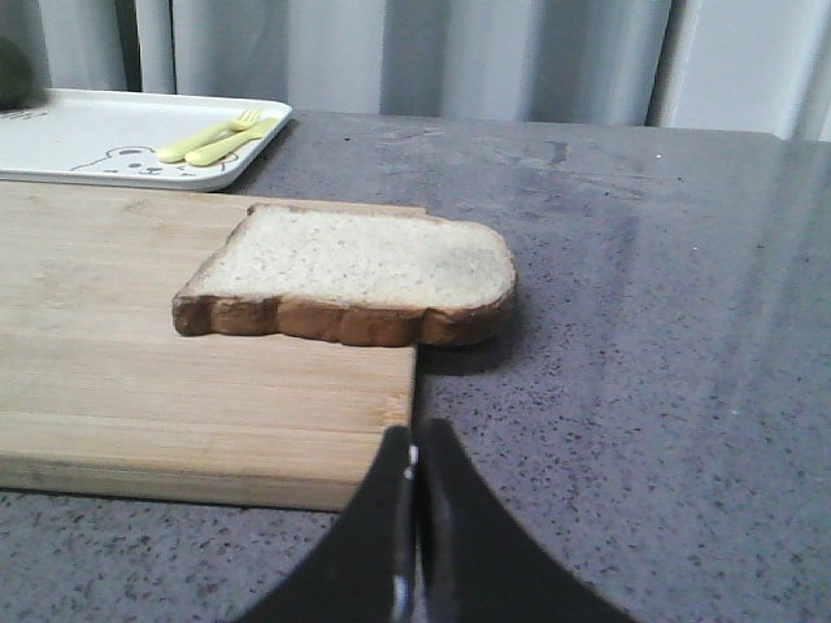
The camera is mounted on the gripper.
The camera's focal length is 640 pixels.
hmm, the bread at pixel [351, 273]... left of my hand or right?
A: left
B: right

A

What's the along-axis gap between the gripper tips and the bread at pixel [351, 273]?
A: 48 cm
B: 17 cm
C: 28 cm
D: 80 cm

B

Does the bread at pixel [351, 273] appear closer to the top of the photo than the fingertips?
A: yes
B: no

A

